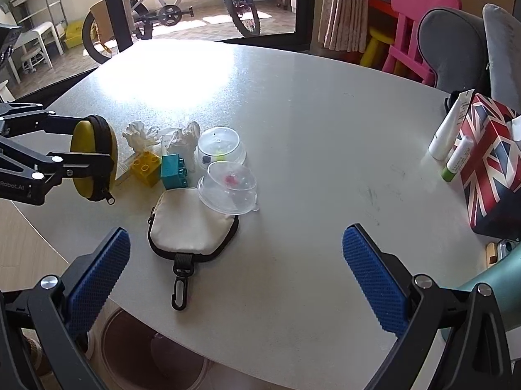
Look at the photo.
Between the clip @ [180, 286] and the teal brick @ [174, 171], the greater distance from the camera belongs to the teal brick.
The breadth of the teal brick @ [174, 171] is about 0.028 m.
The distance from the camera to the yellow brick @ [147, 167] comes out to 0.273 m.
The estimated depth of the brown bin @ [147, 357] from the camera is 0.451 m.
